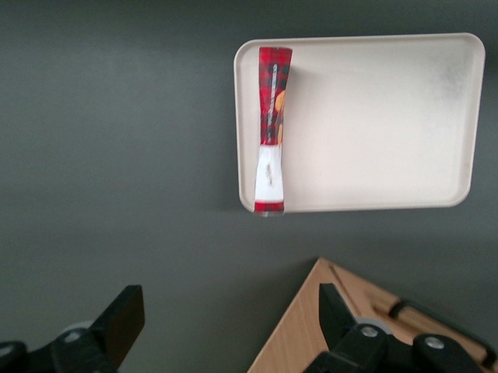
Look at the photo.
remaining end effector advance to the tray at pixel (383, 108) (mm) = 329
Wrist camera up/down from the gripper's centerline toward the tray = up
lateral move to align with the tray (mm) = right by 219
